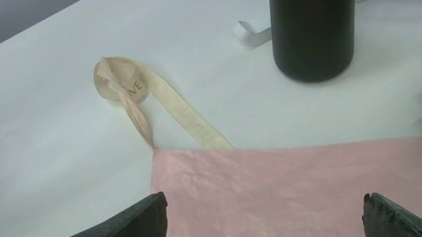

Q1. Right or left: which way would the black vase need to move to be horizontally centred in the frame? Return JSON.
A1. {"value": "left"}

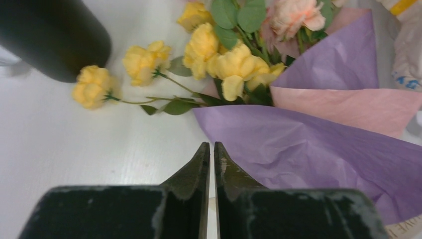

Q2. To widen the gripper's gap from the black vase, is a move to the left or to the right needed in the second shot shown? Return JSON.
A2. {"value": "right"}

